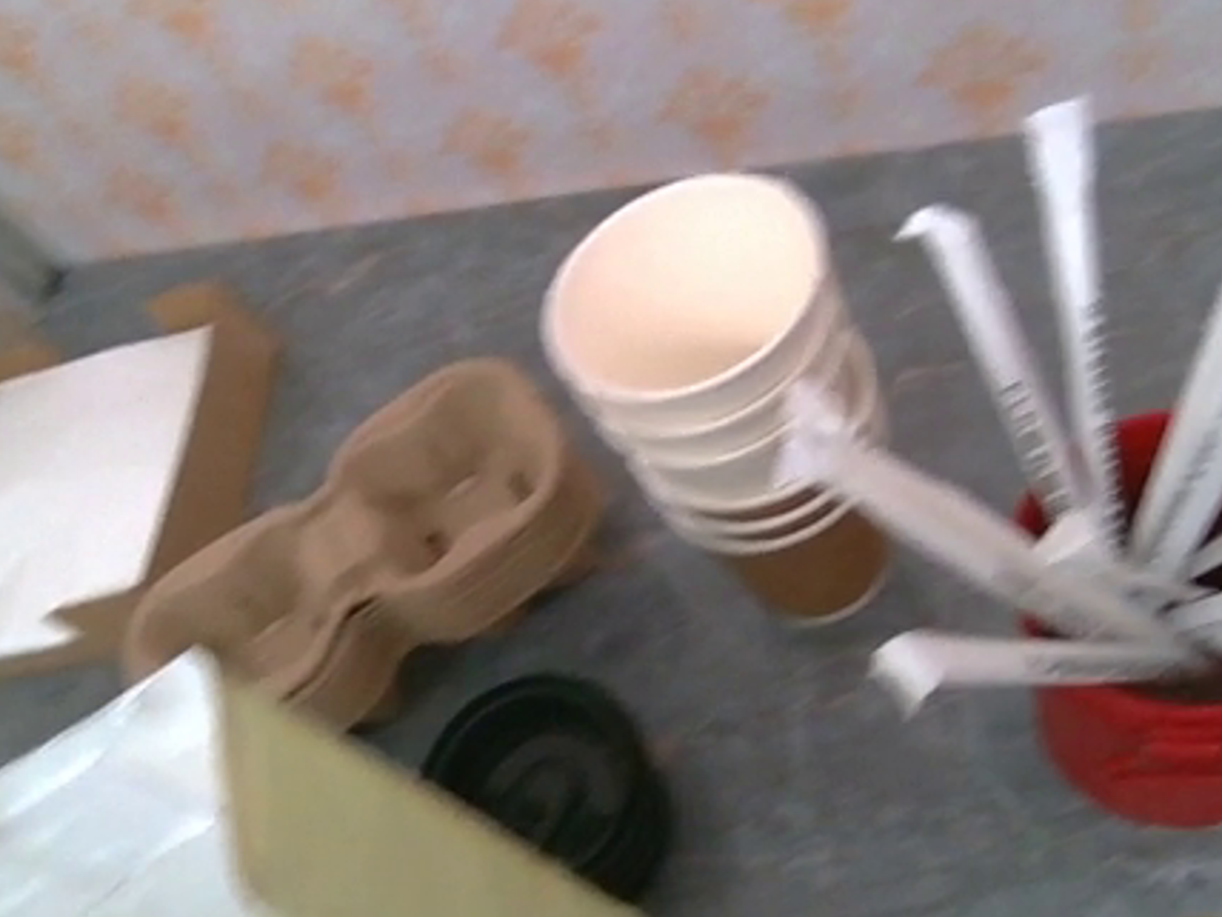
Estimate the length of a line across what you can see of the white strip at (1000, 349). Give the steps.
Real span ≈ 10.0 cm
Edges: (927, 210), (1081, 501)
Span in pixels = √((1081 − 927)² + (501 − 210)²) = 329 px
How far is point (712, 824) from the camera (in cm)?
44.6
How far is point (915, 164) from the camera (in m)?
0.586
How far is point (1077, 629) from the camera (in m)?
0.323
